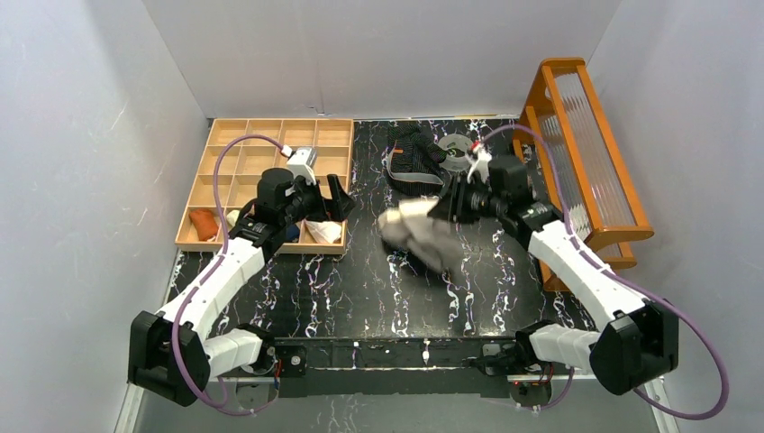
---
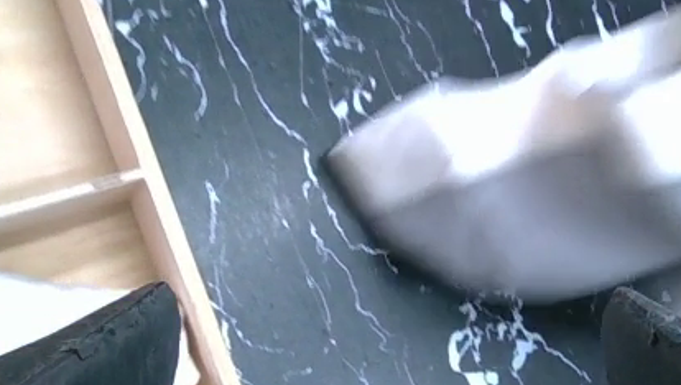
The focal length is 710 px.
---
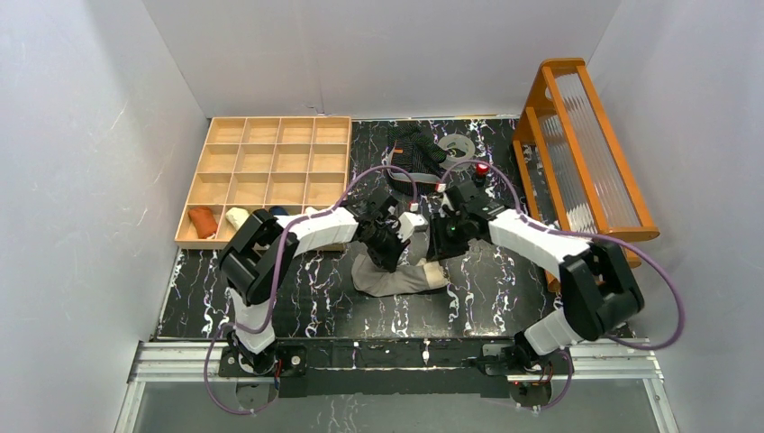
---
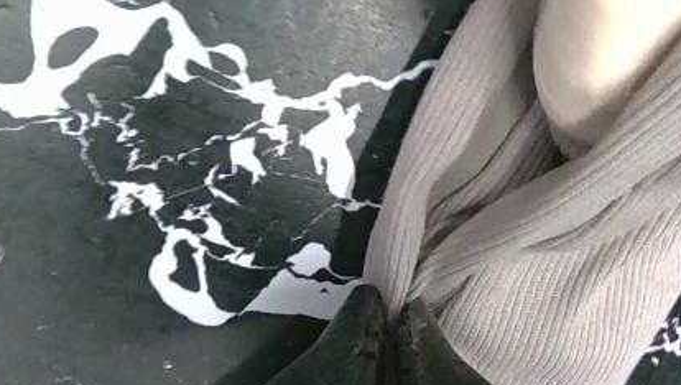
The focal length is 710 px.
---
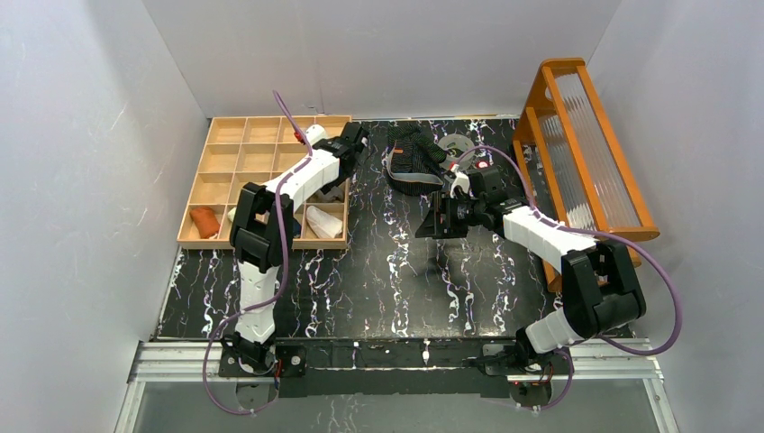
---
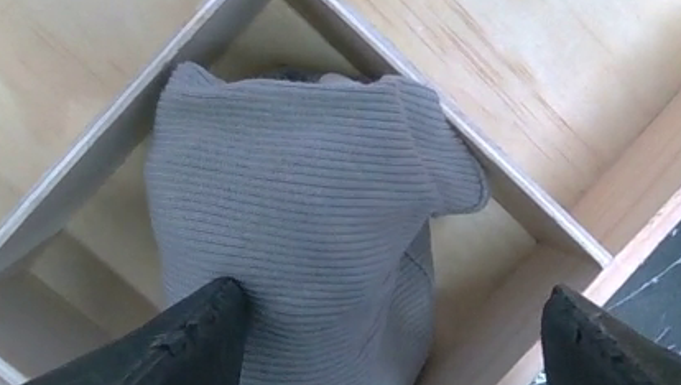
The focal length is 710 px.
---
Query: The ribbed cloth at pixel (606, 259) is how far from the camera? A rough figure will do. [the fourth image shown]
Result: It's roughly 5 inches from the lens.
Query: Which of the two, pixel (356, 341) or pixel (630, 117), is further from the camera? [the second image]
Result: I'd go with pixel (356, 341).
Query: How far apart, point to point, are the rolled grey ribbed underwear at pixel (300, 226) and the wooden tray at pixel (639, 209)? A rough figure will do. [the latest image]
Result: My estimate is 3 inches.
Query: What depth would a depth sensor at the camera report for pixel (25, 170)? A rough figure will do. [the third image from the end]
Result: That's 5 inches.
